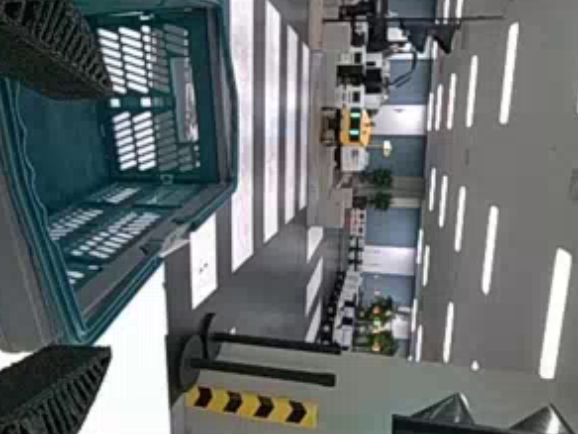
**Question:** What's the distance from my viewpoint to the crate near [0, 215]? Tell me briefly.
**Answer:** The depth of the crate near [0, 215] is 0.19 m.

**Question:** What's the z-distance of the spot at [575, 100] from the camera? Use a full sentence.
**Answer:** As far as I can tell, the spot at [575, 100] is 3.83 m from the camera.

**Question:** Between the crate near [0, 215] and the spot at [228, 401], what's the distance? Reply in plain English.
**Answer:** Straight-line distance, the crate near [0, 215] to the spot at [228, 401]: 2.54 m.

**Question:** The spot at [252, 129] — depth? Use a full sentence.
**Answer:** From the viewpoint of this photo, the spot at [252, 129] is 3.59 m away.

